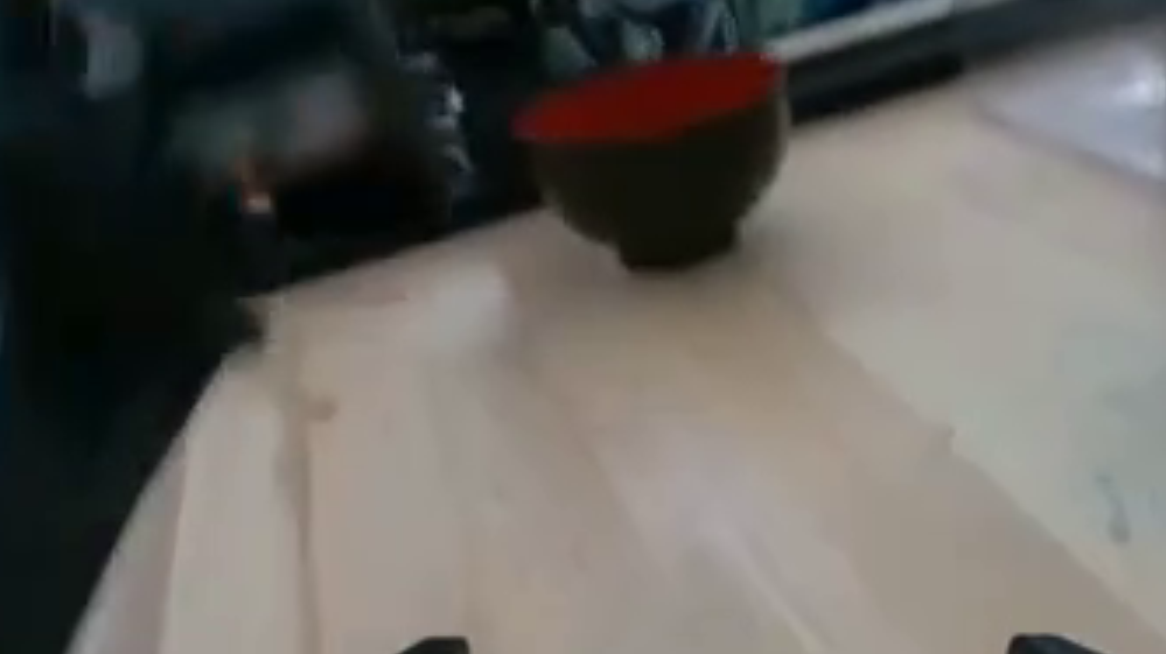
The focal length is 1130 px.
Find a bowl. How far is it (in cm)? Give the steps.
Position in the image: (656, 141)
Opposite edges: (546, 195), (787, 135)
Size in the image = √((787 − 546)² + (195 − 135)²) = 248 px
True size ≈ 9.9 cm
Distance from the camera = focal length × true size / size in the image = 1130 × 9.9 / 248 = 45.1 cm
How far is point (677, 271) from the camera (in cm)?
47.8
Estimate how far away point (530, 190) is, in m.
0.578
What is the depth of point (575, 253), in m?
0.521
